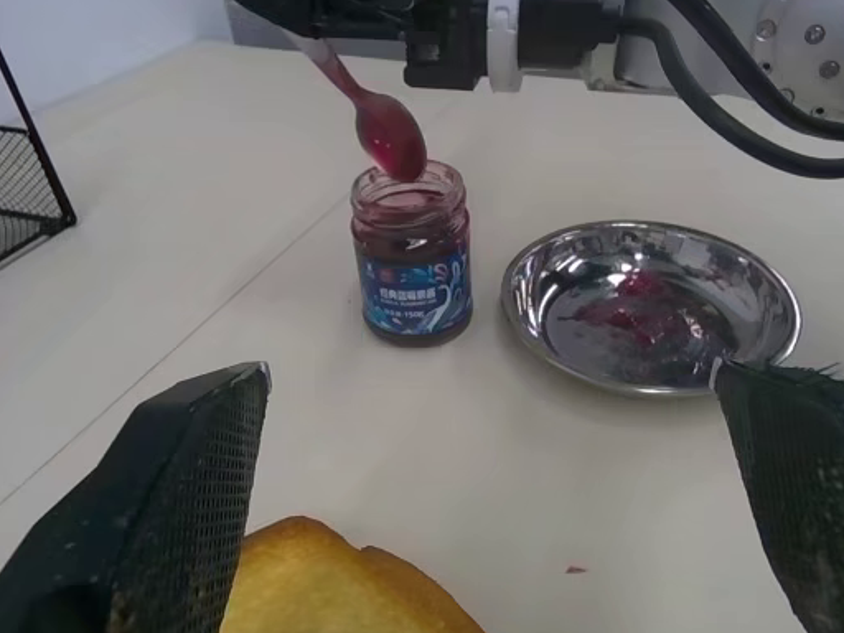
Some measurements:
Edge to edge, the open jam jar spans 5.3 centimetres.
Physically, the open jam jar is about 8.0 centimetres in length.
The segment joining the open jam jar and the round steel dish has a length of 16.7 centimetres.
